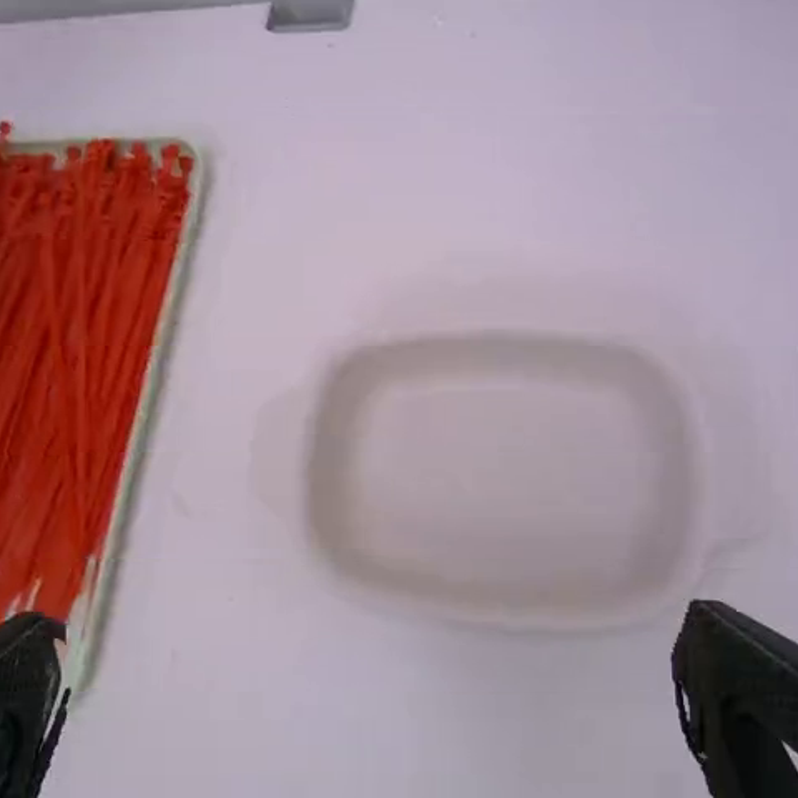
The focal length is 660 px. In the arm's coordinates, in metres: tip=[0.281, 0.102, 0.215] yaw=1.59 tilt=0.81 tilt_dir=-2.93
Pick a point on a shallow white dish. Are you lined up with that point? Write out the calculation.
Shallow white dish: at (502, 477)
Spot straight below the gripper: (472, 635)
Offset right in the picture ≈ 0.020 m
Offset up in the picture ≈ 0.079 m
Picture right, in the arm's axes = (cos(yaw), sin(yaw)) = (cos(1.59), sin(1.59)) = (-0.019, 1.000)
Picture up, in the arm's axes = (-sin(yaw), cos(yaw)) = (-1.000, -0.019)
Move = offset right × picture right + offset up × picture up = 0.020 × (-0.019, 1.000) + 0.079 × (-1.000, -0.019) = (-0.079, 0.018) m
Target = tip + move = (0.281, 0.102) + (-0.079, 0.018) = (0.202, 0.120) m
Length of the move = √((-0.079)² + 0.018²) = 0.081 m
Lined up (within 0.02 m)? 0.081 ≥ 0.02, so no
